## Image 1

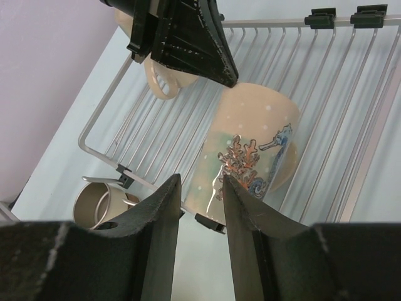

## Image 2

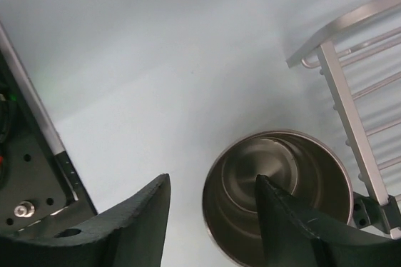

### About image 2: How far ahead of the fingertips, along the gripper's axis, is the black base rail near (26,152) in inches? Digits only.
2.4

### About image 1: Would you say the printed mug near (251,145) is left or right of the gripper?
right

